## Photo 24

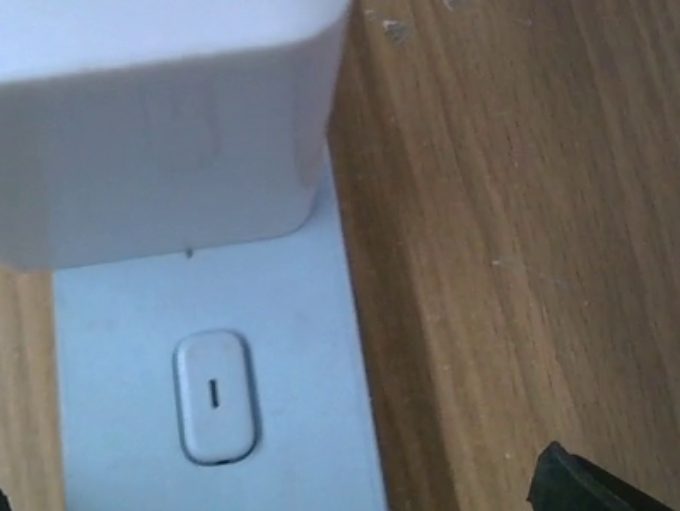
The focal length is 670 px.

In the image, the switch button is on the left.
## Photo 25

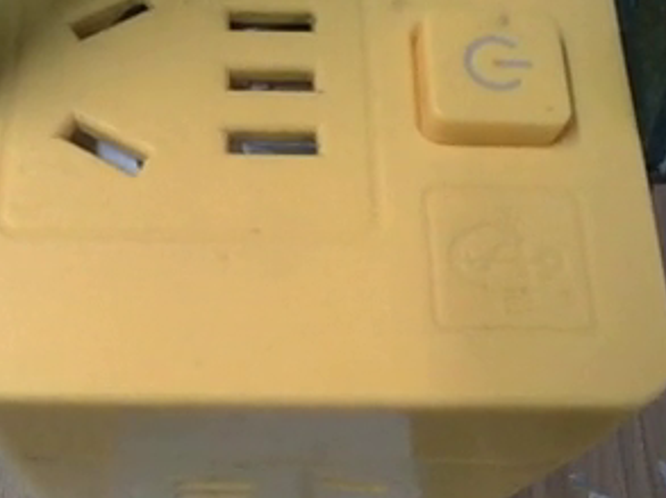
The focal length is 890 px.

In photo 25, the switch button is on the right.
